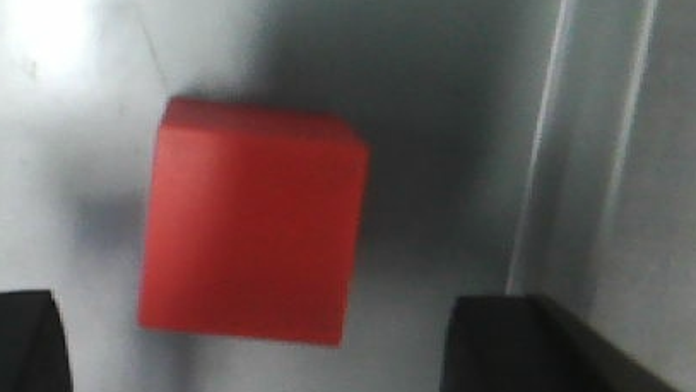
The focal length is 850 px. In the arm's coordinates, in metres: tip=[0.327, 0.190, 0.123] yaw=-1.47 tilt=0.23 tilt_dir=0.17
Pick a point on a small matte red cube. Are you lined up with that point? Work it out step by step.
Small matte red cube: at (259, 187)
Where the gripper would land: (242, 307)
Gap right in the image ≈ 0.003 m
Gap up in the image ≈ 0.020 m
Image right, in the arm's axes = (cos(yaw), sin(yaw)) = (cos(-1.47), sin(-1.47)) = (0.101, -0.995)
Image up, in the arm's axes = (-sin(yaw), cos(yaw)) = (0.995, 0.101)
Move = gap right × image right + gap up × image up = 0.003 × (0.101, -0.995) + 0.020 × (0.995, 0.101) = (0.020, -0.001) m
Goal = tip + move = (0.327, 0.190) + (0.020, -0.001) = (0.347, 0.189) m
Length of the move = √(0.020² + (-0.001)²) = 0.02002 m
Lined up (within 0.02 m)? 0.02002 ≥ 0.02, so no
